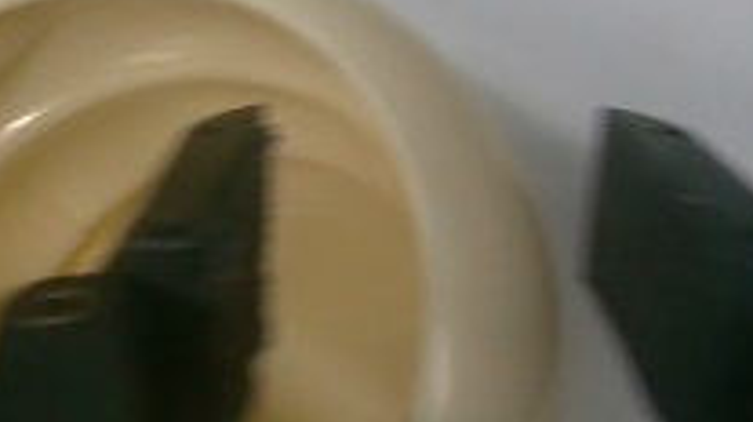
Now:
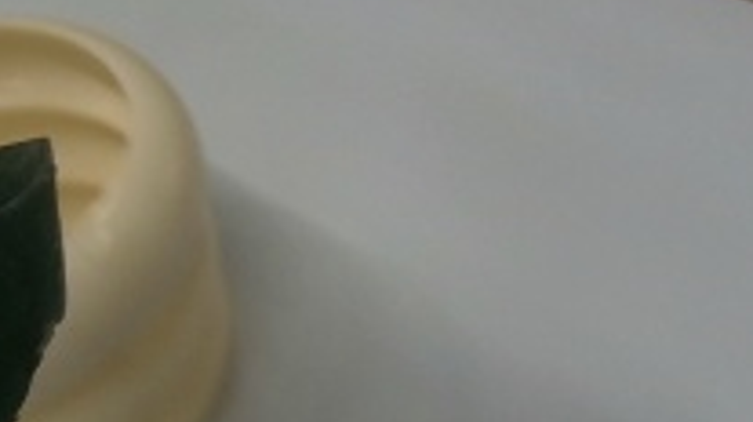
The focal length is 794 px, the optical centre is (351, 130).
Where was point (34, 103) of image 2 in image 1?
[195, 72]
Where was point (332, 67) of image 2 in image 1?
out of view
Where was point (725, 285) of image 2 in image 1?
out of view
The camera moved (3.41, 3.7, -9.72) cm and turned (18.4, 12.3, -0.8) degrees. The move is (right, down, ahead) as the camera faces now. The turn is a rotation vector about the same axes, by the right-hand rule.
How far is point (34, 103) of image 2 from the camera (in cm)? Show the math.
In image 1: (195, 72)
Lens distortion: small
Without the rotation = (195, 72) rotated by (-18.4, -12.3, 0.8) degrees = (-3, 334)
Shift in y = 334 - 103 = 231 px
Pixels from centre = 334 - 130 = 204 px
Depth = (focal length · move down - pixels from centre · move ahead) / shift = (794 · 3.7 - 204 · (-9.72)) / 231 = (2937.8 - (-1982.88)) / 231 = 4920.68 / 231 = 21.3 cm
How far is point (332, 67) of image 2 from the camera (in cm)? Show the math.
In image 1: out of view, so can't triangulate
Depth ≈ 32.7 cm
